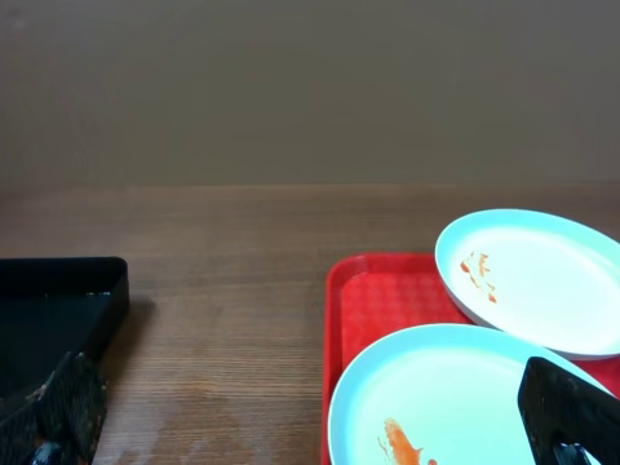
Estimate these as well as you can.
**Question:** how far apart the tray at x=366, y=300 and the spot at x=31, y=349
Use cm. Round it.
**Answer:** 28 centimetres

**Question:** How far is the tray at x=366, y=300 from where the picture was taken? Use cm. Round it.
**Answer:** 38 centimetres

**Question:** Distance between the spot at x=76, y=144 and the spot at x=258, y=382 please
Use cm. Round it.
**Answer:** 48 centimetres

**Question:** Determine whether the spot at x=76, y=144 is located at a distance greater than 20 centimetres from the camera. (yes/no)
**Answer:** Yes

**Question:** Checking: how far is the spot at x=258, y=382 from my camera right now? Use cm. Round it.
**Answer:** 30 centimetres

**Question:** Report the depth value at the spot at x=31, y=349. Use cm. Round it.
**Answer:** 34 centimetres

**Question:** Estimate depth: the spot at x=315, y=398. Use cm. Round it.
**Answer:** 29 centimetres

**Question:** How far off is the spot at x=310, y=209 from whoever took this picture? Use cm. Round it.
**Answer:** 54 centimetres

